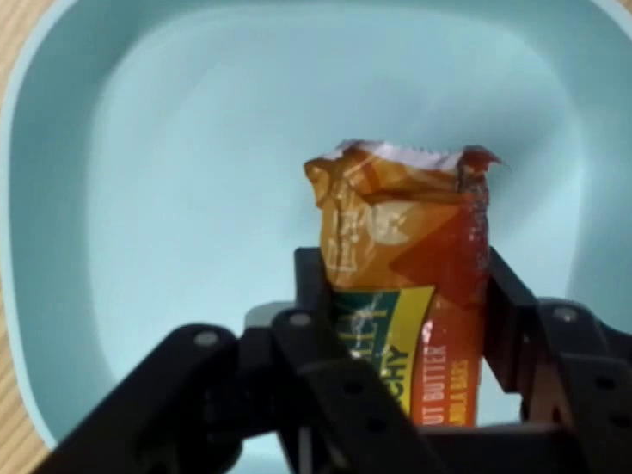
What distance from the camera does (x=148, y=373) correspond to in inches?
4.27

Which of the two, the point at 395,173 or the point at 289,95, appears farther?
the point at 289,95

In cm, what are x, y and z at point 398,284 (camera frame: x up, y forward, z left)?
(-1.1, 14.7, -1.9)

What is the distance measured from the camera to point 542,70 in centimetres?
19.3

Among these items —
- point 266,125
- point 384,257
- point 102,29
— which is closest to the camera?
point 384,257

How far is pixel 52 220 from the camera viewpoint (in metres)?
0.197

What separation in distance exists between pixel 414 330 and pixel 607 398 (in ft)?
0.179

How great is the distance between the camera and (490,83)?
0.195 meters

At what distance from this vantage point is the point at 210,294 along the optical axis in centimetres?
21.9

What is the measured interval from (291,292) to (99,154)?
0.259 feet

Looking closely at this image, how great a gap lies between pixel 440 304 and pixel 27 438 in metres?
0.175

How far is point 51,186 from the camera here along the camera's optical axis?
0.193 m

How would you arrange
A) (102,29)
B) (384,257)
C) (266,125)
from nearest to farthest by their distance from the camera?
(384,257)
(102,29)
(266,125)

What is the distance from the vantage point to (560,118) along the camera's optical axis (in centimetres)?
19.6

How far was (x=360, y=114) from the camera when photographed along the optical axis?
19.9 centimetres

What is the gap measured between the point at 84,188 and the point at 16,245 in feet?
0.096

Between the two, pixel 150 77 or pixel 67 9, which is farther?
pixel 150 77

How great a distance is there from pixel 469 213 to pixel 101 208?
12.4 cm

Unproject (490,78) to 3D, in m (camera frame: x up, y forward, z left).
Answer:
(0.048, 0.194, -0.053)

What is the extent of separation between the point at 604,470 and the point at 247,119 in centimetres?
14.9

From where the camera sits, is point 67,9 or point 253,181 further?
point 253,181

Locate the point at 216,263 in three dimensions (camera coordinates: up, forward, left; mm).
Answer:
(-9, 215, 35)

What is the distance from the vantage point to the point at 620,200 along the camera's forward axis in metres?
0.196
